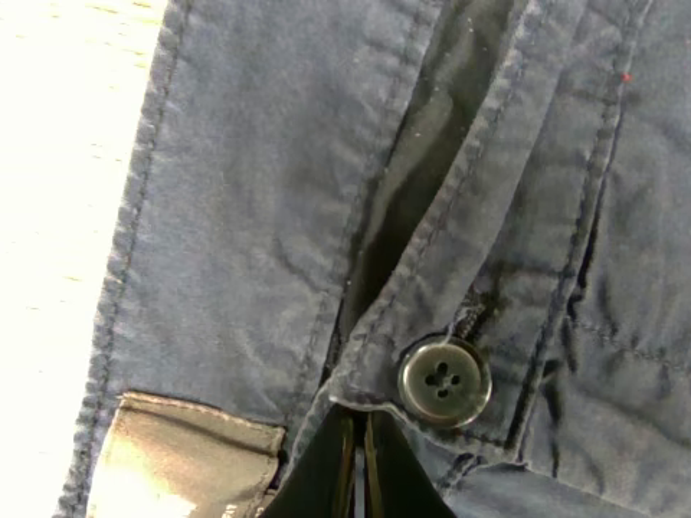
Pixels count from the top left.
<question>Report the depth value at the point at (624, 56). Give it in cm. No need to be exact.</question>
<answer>About 8 cm.</answer>
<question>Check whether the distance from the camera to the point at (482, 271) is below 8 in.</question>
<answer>Yes</answer>
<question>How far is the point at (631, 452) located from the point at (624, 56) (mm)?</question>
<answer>I'd say 81 mm.</answer>
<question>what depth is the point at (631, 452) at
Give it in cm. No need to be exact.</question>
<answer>Approximately 10 cm.</answer>
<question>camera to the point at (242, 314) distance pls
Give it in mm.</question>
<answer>The depth is 87 mm.</answer>
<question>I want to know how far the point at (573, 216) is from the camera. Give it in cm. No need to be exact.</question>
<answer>Approximately 9 cm.</answer>
